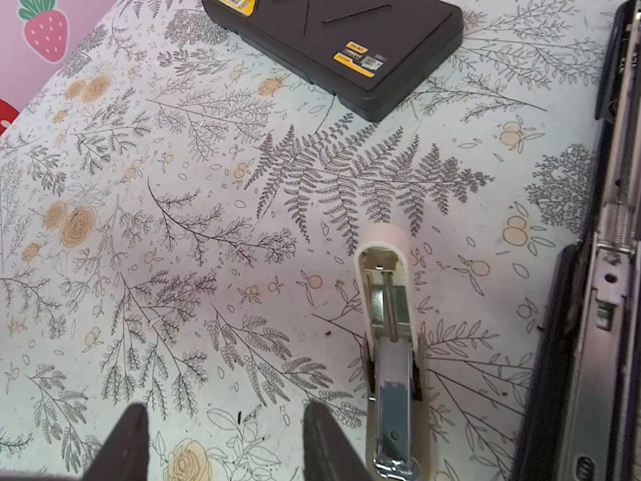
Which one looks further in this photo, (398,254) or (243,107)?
(243,107)

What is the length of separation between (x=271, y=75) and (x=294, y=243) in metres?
0.16

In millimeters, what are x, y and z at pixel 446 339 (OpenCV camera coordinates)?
(59, 45, 239)

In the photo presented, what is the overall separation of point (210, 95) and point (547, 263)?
0.28m

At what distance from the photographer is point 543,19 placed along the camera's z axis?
0.30m

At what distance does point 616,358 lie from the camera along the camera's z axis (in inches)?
7.71

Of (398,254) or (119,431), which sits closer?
(119,431)

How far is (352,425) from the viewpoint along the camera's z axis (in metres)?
0.23

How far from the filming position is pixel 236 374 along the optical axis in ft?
0.84

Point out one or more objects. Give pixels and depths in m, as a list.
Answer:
- long black stapler [608,279]: 0.208 m

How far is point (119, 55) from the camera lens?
44.8 centimetres

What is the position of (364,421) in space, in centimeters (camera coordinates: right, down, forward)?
(1.8, 8.4, 23.2)

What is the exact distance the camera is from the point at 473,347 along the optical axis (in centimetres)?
23.5

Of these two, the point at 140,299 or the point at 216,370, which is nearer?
the point at 216,370

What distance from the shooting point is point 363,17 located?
317mm

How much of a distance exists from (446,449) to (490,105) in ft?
0.62

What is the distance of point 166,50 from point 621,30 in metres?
0.38

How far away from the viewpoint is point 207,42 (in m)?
0.41
